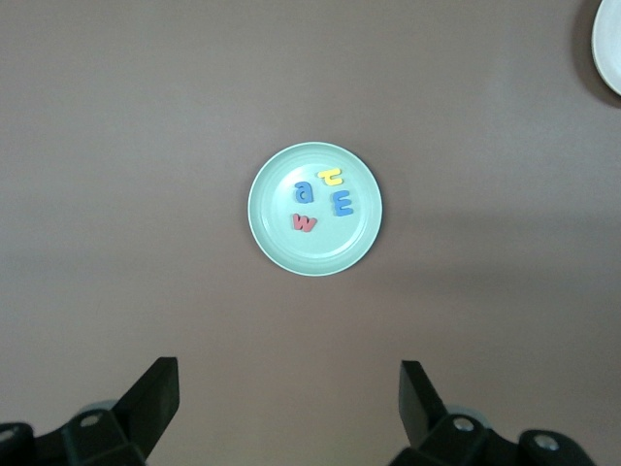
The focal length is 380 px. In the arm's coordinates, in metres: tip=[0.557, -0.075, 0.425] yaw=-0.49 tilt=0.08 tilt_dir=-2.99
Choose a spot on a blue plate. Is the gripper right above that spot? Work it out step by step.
Blue plate: pixel (315, 199)
Going straight down, the gripper lands at: (323, 240)
Error right in the picture ~ -0.010 m
Error up in the picture ~ 0.064 m
Picture right, in the arm's axes = (cos(yaw), sin(yaw)) = (cos(-0.49), sin(-0.49)) = (0.882, -0.471)
Picture up, in the arm's axes = (-sin(yaw), cos(yaw)) = (0.471, 0.882)
Move = error right * picture right + error up * picture up = -0.010 * (0.882, -0.471) + 0.064 * (0.471, 0.882) = (0.021, 0.061) m
Target = tip + move = (0.557, -0.075) + (0.021, 0.061) = (0.578, -0.014) m
Distance to move = sqrt(0.021**2 + 0.061**2) = 0.065 m
Lined up (within 0.02 m)? 0.065 >= 0.02, so no
